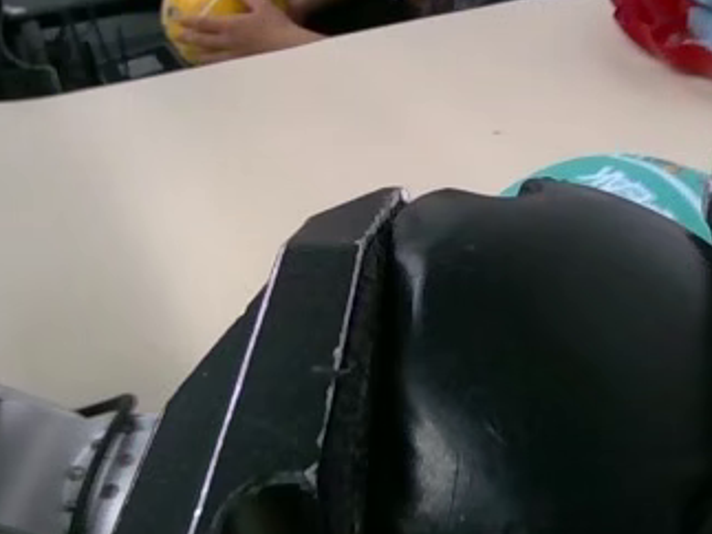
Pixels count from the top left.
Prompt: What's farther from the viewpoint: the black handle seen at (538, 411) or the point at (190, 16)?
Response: The point at (190, 16).

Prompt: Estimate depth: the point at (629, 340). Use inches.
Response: 2.8 in.

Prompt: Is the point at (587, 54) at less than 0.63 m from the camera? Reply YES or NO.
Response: NO.

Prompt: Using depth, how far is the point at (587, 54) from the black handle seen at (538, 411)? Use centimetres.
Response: 80.2 cm.

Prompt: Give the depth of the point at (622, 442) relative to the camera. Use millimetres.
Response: 67 mm.

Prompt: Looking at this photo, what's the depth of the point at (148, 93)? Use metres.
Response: 0.831 m.

